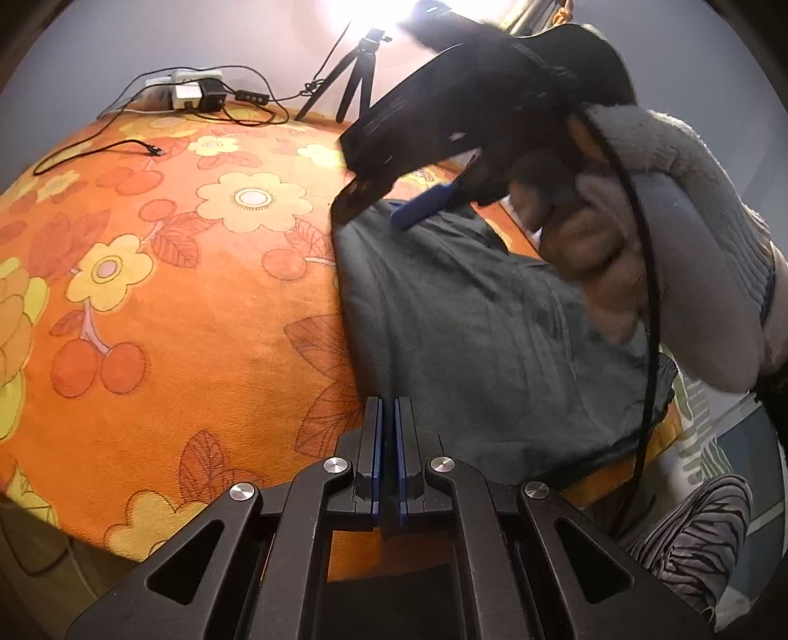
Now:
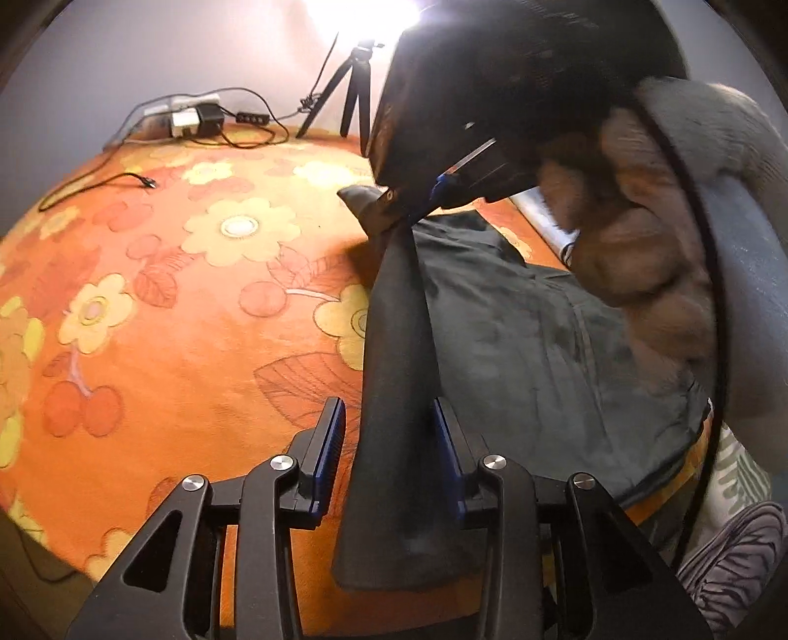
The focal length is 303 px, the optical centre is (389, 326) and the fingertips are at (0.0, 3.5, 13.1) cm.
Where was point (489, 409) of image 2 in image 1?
[485, 372]
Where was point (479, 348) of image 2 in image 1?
[474, 320]
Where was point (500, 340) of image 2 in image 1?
[490, 316]
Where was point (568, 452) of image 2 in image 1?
[552, 413]
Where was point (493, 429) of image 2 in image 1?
[489, 389]
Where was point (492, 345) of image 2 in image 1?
[485, 319]
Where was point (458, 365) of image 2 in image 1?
[457, 333]
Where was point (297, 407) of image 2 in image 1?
[326, 361]
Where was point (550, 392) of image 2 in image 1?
[534, 362]
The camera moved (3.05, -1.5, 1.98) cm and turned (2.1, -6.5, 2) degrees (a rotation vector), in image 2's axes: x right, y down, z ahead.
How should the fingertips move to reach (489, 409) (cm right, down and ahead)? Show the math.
Same point in image 1: (485, 372)
Lens distortion: small
Without the rotation = (485, 372) rotated by (-2.1, 6.5, -2) degrees = (527, 382)
Shift in x = 527 - 489 = 38 px
Pixels from centre = 527 - 389 = 138 px
Depth = (focal length * move right - pixels from centre * move ahead) / shift = (303 * 3.05 - 138 * 1.98) / 38 = (924.15 - 273.24) / 38 = 650.91 / 38 = 17.1 cm
Right of the camera ~ 6.0 cm
Down from the camera ~ 5.0 cm
From the fingertips = (right, down, depth) - fingertips = (6.0, 5.0, 17.1) - (0.0, 3.5, 13.1) = (6.0, 1.5, 4.0) cm
If I closed now, would that point be between the fingertips? no
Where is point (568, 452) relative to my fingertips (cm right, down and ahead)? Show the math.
Same point in image 1: (552, 413)
Lens distortion: too large to triangulate
Depth ~ 15.6 cm
Right of the camera ~ 11.3 cm
Down from the camera ~ 8.0 cm
From the fingertips = (right, down, depth) - fingertips = (11.3, 8.0, 15.6) - (0.0, 3.5, 13.1) = (11.3, 4.5, 2.5) cm
If I closed now, would that point be between the fingertips? no
